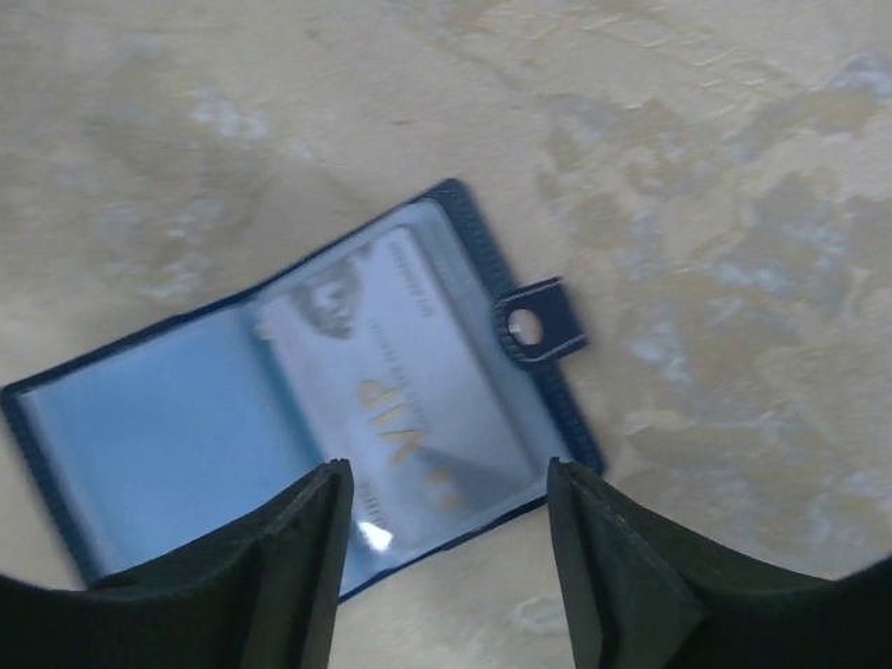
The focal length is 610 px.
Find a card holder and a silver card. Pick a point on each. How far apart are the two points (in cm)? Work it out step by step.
Card holder: pixel (276, 418), depth ≈ 18.7 cm
Silver card: pixel (406, 383), depth ≈ 18.0 cm
Offset in the image plane ≈ 4.2 cm
Depth offset = 18.7 - 18.0 = 0.7 cm
Distance = sqrt(offset in the image plane^2 + depth offset^2) = sqrt(4.2^2 + 0.7^2) = 4.3 cm
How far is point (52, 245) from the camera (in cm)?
21.2
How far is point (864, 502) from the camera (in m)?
0.176
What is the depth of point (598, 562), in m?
0.103
